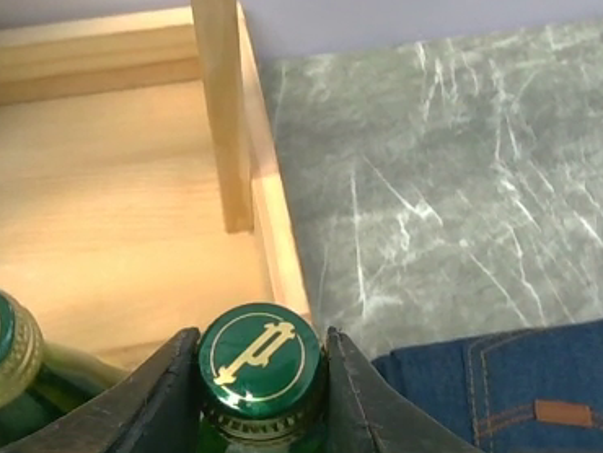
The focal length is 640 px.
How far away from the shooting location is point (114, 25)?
39.7 cm

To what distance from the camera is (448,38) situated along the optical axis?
0.474m

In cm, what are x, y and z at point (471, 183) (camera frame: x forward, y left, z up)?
(40.3, -10.5, 2.6)

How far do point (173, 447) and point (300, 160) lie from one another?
30.8 centimetres

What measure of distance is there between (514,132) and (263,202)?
193 mm

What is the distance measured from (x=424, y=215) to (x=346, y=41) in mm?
149

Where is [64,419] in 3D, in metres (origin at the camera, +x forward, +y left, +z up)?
(0.092, 0.035, -0.028)

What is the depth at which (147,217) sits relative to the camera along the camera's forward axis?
1.237ft

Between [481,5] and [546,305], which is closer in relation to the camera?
[546,305]

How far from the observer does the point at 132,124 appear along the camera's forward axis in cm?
41.5

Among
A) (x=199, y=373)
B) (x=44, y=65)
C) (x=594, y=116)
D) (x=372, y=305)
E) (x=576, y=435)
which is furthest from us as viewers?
(x=594, y=116)

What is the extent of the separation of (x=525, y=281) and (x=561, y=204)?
62mm

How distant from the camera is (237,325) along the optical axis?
13.1 cm

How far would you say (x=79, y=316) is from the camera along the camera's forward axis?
0.341m

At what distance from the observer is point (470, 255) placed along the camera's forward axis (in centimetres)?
37.4

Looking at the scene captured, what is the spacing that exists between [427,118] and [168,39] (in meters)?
0.174

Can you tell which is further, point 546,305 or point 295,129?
point 295,129

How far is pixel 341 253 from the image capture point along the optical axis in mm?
372

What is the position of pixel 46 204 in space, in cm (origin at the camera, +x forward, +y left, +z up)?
(38.0, 15.3, 1.3)

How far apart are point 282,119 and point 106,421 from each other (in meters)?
0.352

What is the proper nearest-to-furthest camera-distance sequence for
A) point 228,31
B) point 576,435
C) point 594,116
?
point 228,31 → point 576,435 → point 594,116

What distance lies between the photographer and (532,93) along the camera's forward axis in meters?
0.446

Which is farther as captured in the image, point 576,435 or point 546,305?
point 546,305
